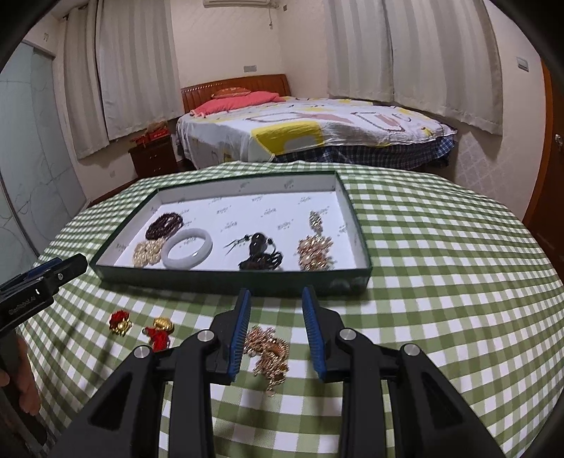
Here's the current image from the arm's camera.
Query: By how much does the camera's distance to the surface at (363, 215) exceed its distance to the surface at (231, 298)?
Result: It's 84 mm deeper.
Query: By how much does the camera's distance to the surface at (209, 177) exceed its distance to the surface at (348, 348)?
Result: It's 390 mm deeper.
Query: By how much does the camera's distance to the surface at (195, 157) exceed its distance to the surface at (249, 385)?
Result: It's 1297 mm deeper.
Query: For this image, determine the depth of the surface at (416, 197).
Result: 309 mm or so.
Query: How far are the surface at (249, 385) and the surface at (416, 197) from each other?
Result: 363 mm or so.
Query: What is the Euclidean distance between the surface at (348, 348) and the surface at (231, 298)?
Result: The distance is about 149 mm.
